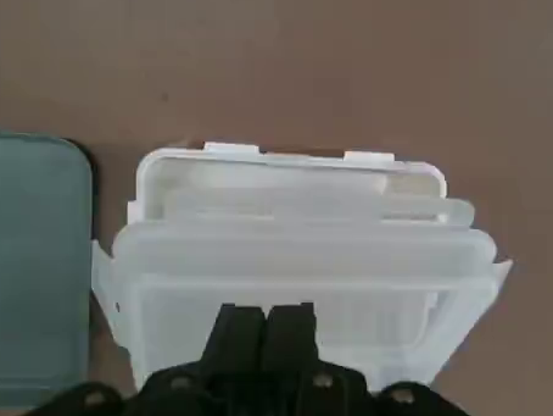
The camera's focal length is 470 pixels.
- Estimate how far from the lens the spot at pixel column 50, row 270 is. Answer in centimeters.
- Approximately 42.4 centimetres.
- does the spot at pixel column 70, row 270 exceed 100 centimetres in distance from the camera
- No.
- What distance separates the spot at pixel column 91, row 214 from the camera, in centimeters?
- It's about 41.3 centimetres away.
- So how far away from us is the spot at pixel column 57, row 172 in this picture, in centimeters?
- Somewhere near 40.1 centimetres.
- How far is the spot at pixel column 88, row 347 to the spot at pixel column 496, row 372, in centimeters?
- I'd say 42.8 centimetres.
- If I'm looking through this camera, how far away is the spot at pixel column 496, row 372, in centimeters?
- 52.2 centimetres or so.
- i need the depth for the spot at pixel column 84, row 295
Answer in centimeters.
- 43.4 centimetres or so.
